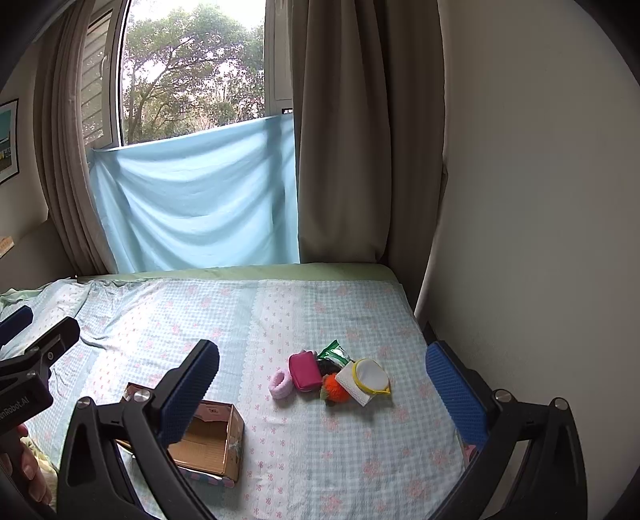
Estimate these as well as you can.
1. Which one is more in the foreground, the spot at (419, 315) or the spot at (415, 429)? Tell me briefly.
The spot at (415, 429) is nearer the lens.
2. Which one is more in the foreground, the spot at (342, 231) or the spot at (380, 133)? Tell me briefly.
The spot at (380, 133) is nearer the lens.
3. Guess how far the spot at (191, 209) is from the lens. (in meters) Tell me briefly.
It's about 1.096 metres away.
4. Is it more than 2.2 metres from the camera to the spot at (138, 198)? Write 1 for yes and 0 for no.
0
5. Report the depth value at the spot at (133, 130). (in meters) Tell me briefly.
0.838 metres.
